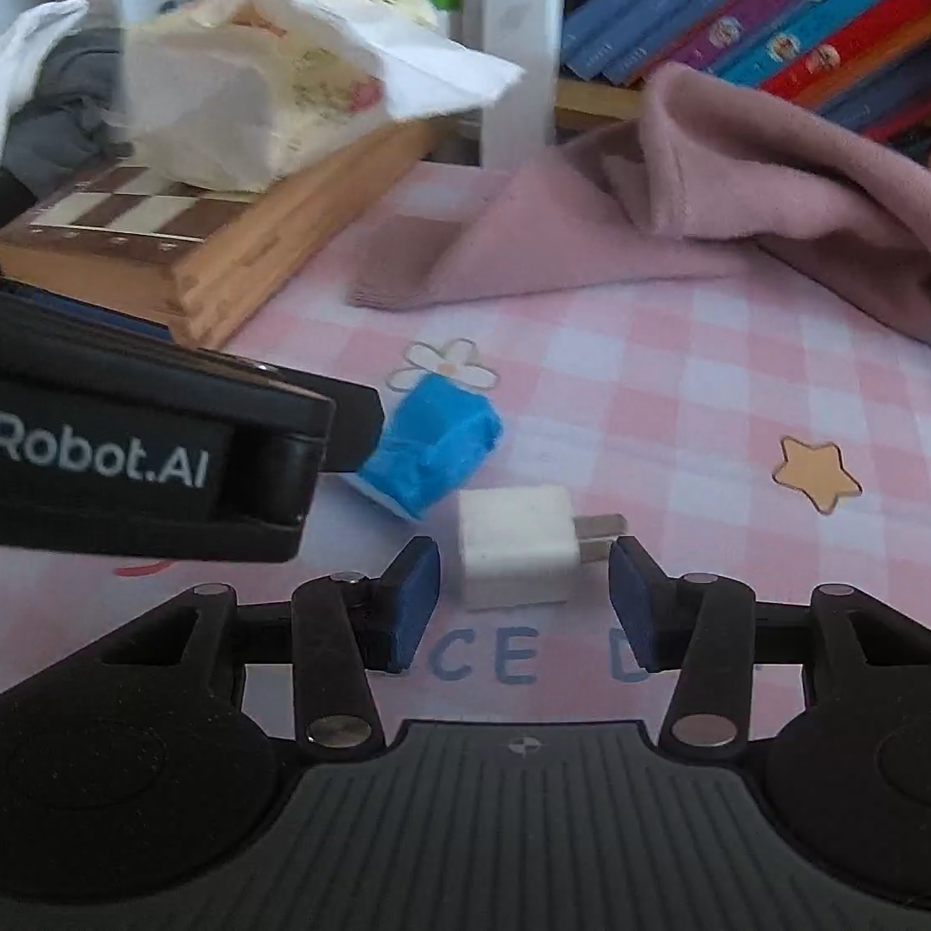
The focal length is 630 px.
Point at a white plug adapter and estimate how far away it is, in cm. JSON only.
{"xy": [517, 557], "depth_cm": 14.8}
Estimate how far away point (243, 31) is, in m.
0.18
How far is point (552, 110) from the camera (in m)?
0.35
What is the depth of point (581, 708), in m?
0.14
